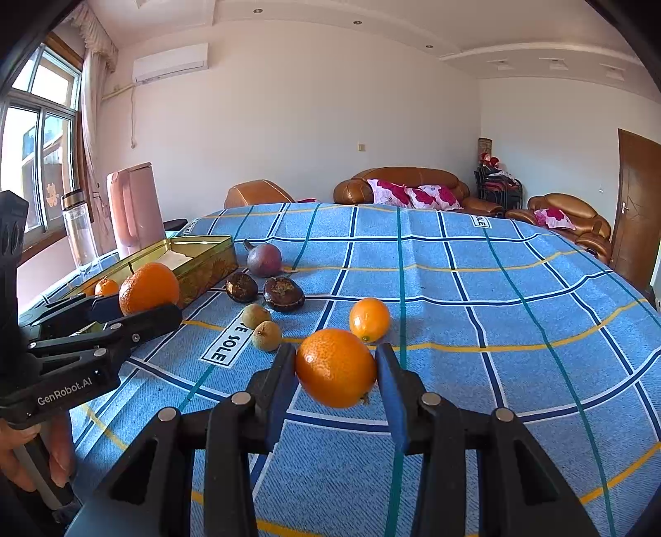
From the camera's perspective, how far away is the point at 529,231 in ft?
1.16

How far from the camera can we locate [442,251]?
36.0cm

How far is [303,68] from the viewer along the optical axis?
6.616 ft

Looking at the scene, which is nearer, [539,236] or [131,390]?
[131,390]

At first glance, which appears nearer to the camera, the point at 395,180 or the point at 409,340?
the point at 409,340

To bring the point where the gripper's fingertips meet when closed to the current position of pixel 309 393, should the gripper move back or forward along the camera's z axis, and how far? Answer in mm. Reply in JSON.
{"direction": "back", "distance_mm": 22}

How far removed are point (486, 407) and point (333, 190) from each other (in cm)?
288.1

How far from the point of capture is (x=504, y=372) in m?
0.17

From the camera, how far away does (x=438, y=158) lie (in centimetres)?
317.0

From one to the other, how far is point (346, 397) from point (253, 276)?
28.6cm

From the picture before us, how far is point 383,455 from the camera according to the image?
12.2 centimetres

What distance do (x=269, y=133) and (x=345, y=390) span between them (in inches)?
108.20

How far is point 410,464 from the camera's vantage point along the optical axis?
0.371 ft

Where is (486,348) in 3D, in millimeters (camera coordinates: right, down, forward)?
(137, 57, 192)

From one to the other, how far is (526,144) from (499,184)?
3.236ft

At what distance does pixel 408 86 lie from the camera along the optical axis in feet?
8.38

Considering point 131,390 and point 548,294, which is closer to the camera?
point 131,390

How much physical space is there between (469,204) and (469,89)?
2332 mm

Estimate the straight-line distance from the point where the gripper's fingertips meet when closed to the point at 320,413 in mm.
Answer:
56

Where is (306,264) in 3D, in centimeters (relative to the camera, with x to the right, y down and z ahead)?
(-4.0, -3.0, 38.0)

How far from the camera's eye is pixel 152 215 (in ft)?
1.51

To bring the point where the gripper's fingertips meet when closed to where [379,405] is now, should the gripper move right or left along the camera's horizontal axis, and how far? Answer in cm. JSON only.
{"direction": "right", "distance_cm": 3.0}

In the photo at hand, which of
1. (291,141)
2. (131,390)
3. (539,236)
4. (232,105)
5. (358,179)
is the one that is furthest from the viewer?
(358,179)

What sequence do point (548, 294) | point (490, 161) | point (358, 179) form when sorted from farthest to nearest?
point (490, 161), point (358, 179), point (548, 294)

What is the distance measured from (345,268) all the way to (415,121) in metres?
3.48

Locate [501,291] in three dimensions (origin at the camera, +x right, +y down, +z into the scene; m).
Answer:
(0.209, 0.009, 0.266)

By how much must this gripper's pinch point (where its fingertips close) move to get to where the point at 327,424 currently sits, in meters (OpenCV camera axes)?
(-0.005, 0.053, 0.017)
